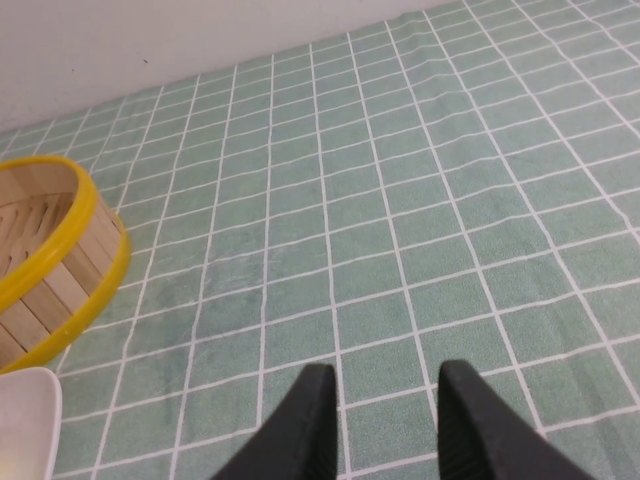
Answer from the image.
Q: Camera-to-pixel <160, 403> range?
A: 14.7 inches
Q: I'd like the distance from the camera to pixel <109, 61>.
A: 30.8 inches
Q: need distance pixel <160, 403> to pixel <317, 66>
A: 18.2 inches
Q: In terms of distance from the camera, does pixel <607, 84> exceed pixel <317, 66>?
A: no
